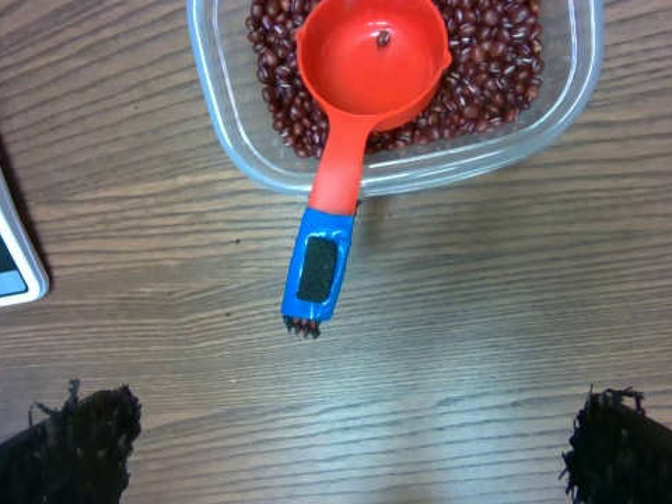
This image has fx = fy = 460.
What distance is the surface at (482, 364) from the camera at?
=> I'd estimate 28 cm.
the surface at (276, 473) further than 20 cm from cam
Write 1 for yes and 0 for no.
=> 1
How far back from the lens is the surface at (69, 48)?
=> The surface at (69, 48) sits about 28 cm away.
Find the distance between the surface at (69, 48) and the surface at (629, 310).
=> About 37 cm.
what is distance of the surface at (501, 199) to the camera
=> The camera is 25 cm from the surface at (501, 199).
